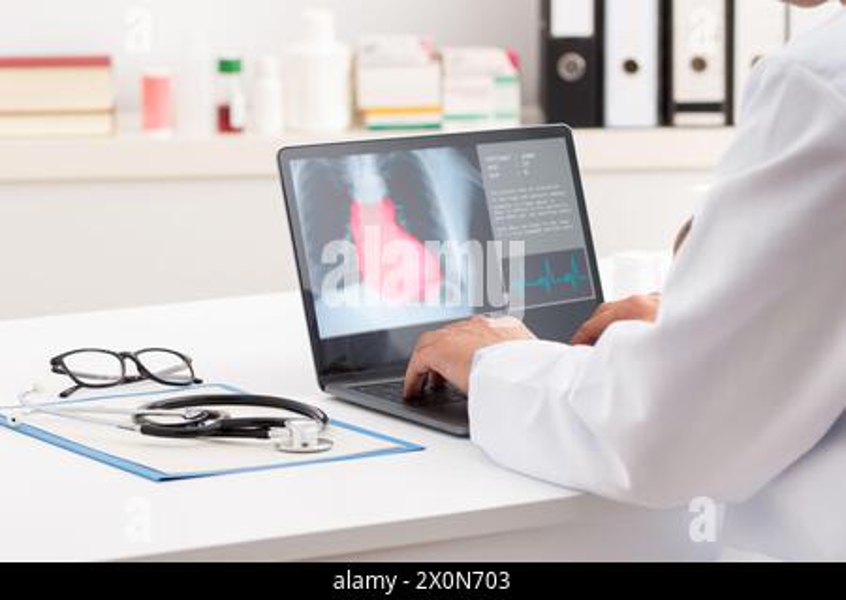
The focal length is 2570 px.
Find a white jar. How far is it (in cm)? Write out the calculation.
Pixel: (318, 78)
Edge pixels: (318, 10), (318, 132)
Apparent size = 132 - 10 = 122 px
Actual size ≈ 20.1 cm
Depth = focal length · actual size / apparent size = 2570 · 20.1 / 122 = 423.4 cm
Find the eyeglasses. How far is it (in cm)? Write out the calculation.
Pixel: (117, 373)
Edge pixels: (51, 369), (192, 367)
Apparent size = √((192 - 51)² + (369 - 367)²) = 141 px
Actual size ≈ 15.0 cm
Depth = focal length · actual size / apparent size = 2570 · 15.0 / 141 = 273.4 cm
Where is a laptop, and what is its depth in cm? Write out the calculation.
Pixel: (433, 251)
Edge pixels: (305, 303), (583, 194)
Apparent size = √((583 - 305)² + (303 - 194)²) = 299 px
Actual size ≈ 31.1 cm
Depth = focal length · actual size / apparent size = 2570 · 31.1 / 299 = 267.3 cm
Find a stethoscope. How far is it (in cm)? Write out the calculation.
Pixel: (203, 420)
Edge pixels: (12, 416), (328, 424)
Apparent size = √((328 - 12)² + (424 - 416)²) = 316 px
Actual size ≈ 29.7 cm
Depth = focal length · actual size / apparent size = 2570 · 29.7 / 316 = 241.5 cm
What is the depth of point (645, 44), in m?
4.229
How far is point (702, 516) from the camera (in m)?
2.393
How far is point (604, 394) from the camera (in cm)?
220.7
